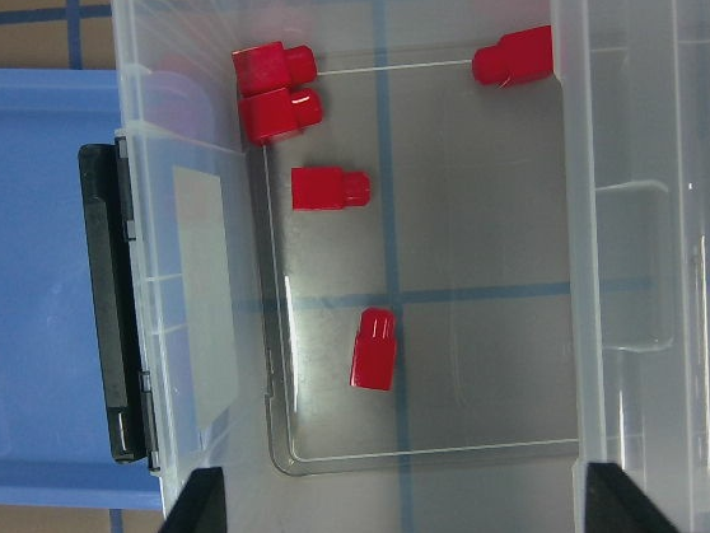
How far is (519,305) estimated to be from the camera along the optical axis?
470 mm

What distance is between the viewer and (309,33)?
45.1cm

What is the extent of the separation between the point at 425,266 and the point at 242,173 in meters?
0.16

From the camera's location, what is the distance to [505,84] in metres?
0.44

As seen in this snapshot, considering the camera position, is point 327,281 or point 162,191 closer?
point 162,191

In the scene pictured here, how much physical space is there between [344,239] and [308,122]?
0.09 metres

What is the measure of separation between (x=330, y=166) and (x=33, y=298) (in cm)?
26.1

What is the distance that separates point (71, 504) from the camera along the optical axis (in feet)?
1.52

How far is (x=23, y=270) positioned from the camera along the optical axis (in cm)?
47.3

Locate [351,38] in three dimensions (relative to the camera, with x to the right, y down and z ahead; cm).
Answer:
(-0.2, -17.5, 45.3)

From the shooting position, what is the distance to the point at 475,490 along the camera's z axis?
0.48 m

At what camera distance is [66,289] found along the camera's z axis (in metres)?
0.47

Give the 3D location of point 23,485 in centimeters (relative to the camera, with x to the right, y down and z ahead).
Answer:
(-26.3, 17.4, 46.7)

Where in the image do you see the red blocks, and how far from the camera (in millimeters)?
(373, 347), 437 millimeters

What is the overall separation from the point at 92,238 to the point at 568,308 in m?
0.35

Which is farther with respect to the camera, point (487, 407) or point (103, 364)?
point (487, 407)

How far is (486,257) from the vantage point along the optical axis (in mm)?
467

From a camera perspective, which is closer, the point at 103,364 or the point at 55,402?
the point at 103,364
